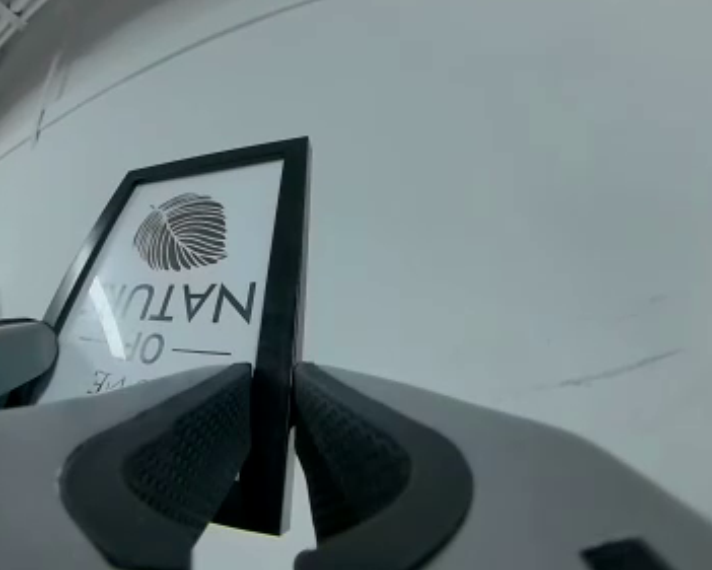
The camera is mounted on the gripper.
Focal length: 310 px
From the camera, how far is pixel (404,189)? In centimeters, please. 63.8 cm
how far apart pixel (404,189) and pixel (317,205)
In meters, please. 0.193 m
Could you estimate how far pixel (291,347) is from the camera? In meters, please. 0.122 m
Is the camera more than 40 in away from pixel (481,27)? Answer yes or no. No
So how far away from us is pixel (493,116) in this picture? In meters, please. 0.613 m
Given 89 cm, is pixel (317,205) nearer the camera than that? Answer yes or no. Yes
